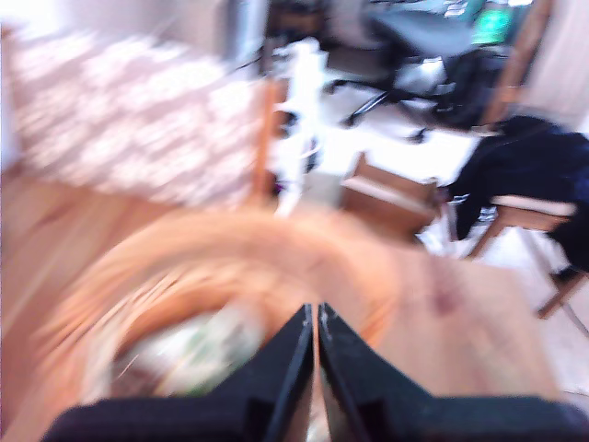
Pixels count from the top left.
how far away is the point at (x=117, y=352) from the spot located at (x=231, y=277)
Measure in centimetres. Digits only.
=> 9.1
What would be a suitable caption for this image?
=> Gripper above a round container on wood
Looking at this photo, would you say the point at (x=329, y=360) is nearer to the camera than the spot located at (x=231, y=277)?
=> Yep
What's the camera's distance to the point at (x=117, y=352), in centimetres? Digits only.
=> 27.0
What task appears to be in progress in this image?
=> The gripper appears to be reaching toward a round, open container on a wooden surface, perhaps to handle its contents.
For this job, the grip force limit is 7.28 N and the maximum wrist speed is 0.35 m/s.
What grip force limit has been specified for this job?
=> 7.28 N
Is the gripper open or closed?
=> The gripper appears to be closed or nearly closed, with only a narrow gap between its fingers.
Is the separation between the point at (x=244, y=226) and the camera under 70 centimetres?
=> Yep
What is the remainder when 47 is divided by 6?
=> 5
